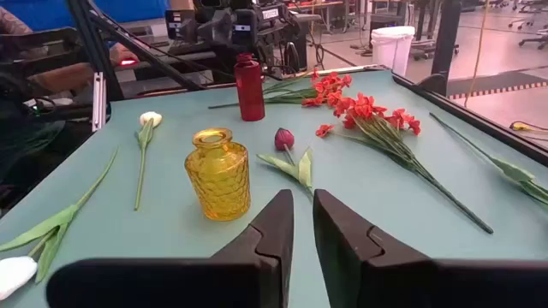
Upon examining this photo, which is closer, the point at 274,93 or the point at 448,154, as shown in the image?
the point at 448,154

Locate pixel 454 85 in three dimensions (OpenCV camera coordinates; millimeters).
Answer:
(1975, -776, 3071)

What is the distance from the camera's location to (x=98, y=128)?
0.631 metres

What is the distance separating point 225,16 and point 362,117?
296 mm

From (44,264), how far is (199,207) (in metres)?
0.171

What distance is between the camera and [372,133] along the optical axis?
1.517ft

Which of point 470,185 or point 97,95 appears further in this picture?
point 97,95

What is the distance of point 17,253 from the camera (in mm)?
319

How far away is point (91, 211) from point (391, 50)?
3438 mm

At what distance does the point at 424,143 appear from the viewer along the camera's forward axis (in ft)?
1.479

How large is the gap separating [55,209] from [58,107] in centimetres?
51.0

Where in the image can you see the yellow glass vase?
[219,174]

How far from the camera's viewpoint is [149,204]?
1.239 ft

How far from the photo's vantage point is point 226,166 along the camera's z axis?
0.988ft

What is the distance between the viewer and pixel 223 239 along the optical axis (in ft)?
1.027

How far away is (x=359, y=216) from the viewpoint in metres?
0.080

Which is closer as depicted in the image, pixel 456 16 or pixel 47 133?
pixel 47 133

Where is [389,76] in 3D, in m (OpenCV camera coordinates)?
(0.302, -0.214, 0.748)
